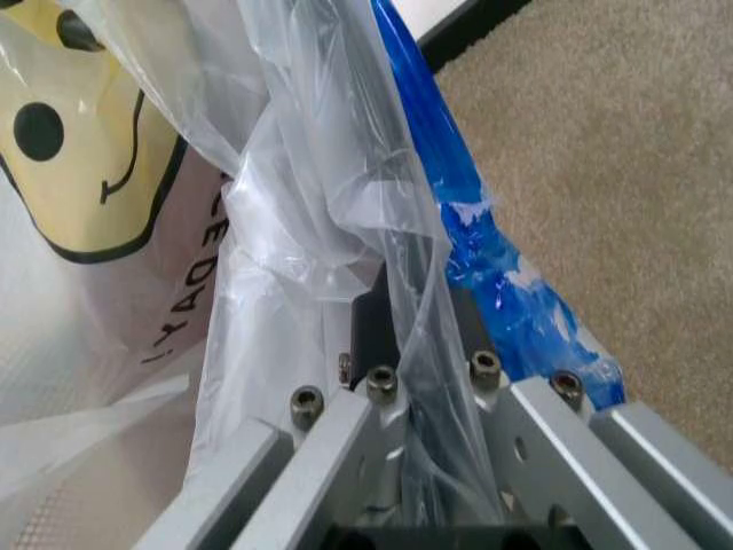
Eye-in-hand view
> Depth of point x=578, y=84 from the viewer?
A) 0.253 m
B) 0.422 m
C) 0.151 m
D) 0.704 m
B
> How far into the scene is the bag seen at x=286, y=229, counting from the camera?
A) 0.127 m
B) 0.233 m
A
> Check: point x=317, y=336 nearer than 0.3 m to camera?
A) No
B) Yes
B
